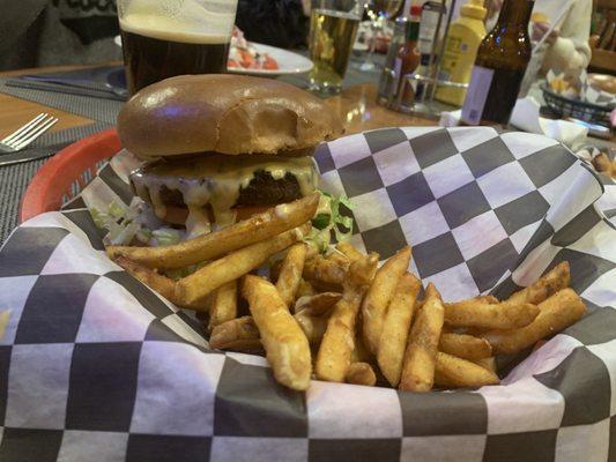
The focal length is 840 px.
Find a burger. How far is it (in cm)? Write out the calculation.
Location: (222, 147)
Edges: (127, 149), (342, 131)
Apparent size = √((342 − 127)² + (149 − 131)²) = 216 px
True size ≈ 11.0 cm
Depth = focal length × true size ÷ apparent size = 840 × 11.0 ÷ 216 = 42.8 cm
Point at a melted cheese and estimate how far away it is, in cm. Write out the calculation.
Location: (216, 183)
Edges: (138, 192), (316, 171)
Apparent size = √((316 − 138)² + (192 − 171)²) = 179 px
True size ≈ 9.2 cm
Depth = focal length × true size ÷ apparent size = 840 × 9.2 ÷ 179 = 43.2 cm
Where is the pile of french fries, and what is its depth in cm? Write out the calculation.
Location: (343, 308)
Edges: (108, 253), (572, 322)
Apparent size = √((572 − 108)² + (322 − 253)²) = 469 px
True size ≈ 20.5 cm
Depth = focal length × true size ÷ apparent size = 840 × 20.5 ÷ 469 = 36.7 cm
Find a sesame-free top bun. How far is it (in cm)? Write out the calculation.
Location: (224, 118)
Edges: (118, 118), (338, 118)
Apparent size = 338 − 118 = 220 px
True size ≈ 11.0 cm
Depth = focal length × true size ÷ apparent size = 840 × 11.0 ÷ 220 = 42.0 cm
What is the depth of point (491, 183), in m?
0.48
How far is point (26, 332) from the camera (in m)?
0.33
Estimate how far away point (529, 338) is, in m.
0.37
